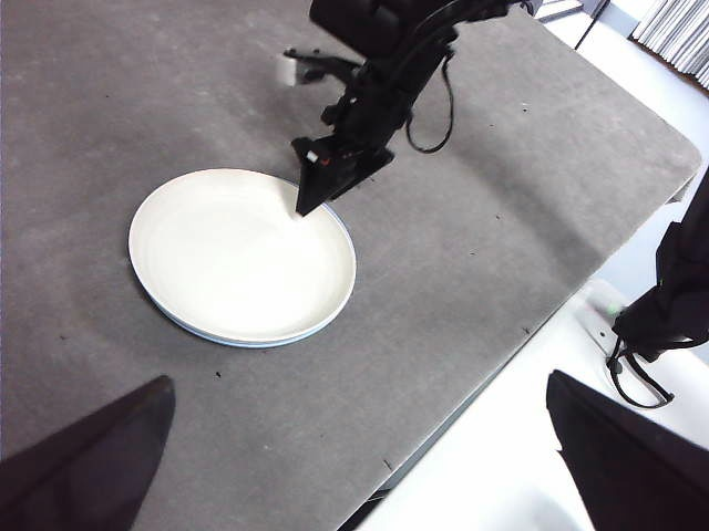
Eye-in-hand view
Q: How far ahead of your fingertips is the white plate located at (238, 254), counting only the way the gripper faces in centimeters? Tell me briefly.
A: 35.5 cm more.
Q: How far laterally do the gripper fingers have to travel to be aligned with the white plate located at (238, 254) in centimeters? Tell me briefly.
A: About 12.1 cm to the left.
